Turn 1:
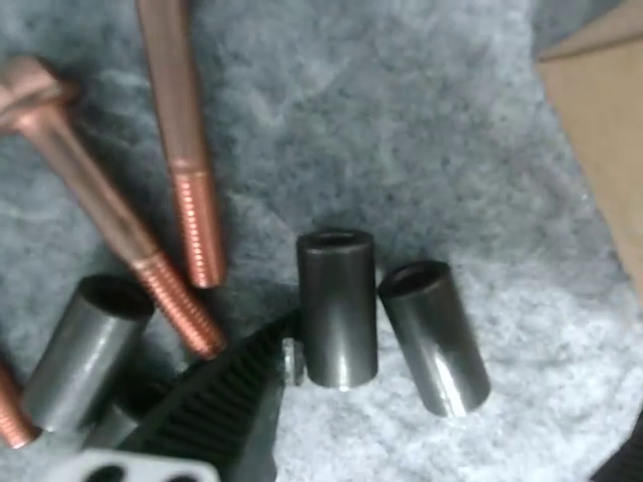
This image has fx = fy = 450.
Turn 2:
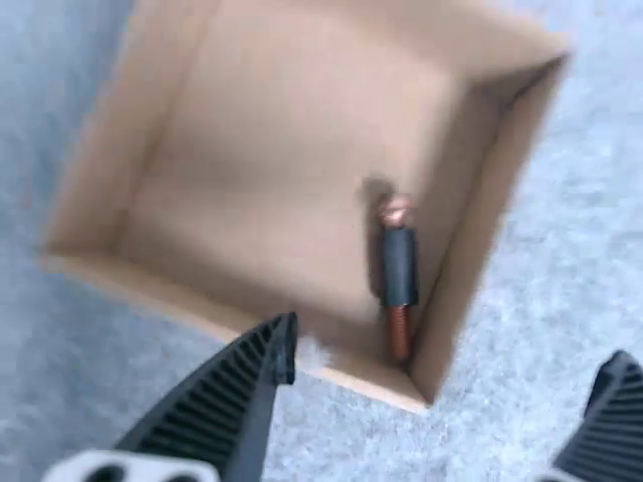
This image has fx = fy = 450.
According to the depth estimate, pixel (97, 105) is 16.9 cm from the camera.
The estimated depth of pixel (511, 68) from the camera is 20.8 cm.
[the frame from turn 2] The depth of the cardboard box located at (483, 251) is 18.1 cm.
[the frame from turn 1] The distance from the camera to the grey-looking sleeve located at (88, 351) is 9.3 cm.
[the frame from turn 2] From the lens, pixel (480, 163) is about 22.3 cm away.
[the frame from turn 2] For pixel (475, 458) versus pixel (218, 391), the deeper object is pixel (475, 458).
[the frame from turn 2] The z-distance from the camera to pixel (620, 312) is 22.8 cm.
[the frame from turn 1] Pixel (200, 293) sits 10.1 cm from the camera.
